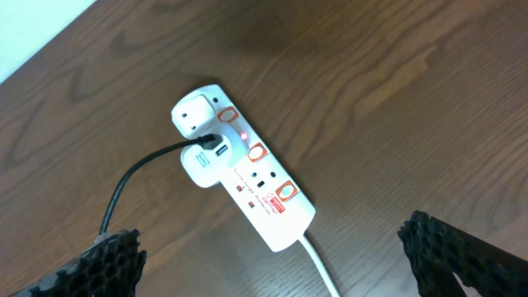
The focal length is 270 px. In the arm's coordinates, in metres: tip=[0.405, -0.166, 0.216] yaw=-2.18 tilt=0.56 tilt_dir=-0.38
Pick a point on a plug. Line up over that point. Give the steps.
Plug: at (209, 157)
Where the gripper would land: (288, 199)
Offset right in the image ~ -0.078 m
Offset up in the image ~ 0.045 m
Image right, in the arm's axes = (cos(yaw), sin(yaw)) = (cos(-2.18), sin(-2.18)) = (-0.572, -0.820)
Image up, in the arm's axes = (-sin(yaw), cos(yaw)) = (0.820, -0.572)
Move = offset right * image right + offset up * image up = -0.078 * (-0.572, -0.820) + 0.045 * (0.820, -0.572) = (0.082, 0.038) m
New position = tip + move = (0.405, -0.166) + (0.082, 0.038) = (0.487, -0.128) m
Distance to move = sqrt(0.082**2 + 0.038**2) = 0.090 m
Already lined up (within 0.02 m)? 0.090 >= 0.02, so no
